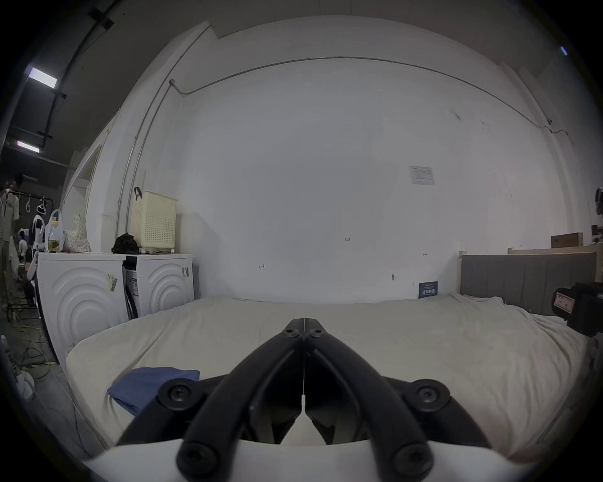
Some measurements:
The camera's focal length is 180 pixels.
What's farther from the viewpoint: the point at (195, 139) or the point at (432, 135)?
Between the point at (195, 139) and the point at (432, 135), the object deeper in the scene is the point at (195, 139).
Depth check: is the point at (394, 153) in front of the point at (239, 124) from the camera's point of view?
Yep
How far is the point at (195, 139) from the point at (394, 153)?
Measured in 3D, the distance from the point at (195, 139) to the point at (394, 153) is 1.419 meters.
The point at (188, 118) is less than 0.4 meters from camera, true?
Nope
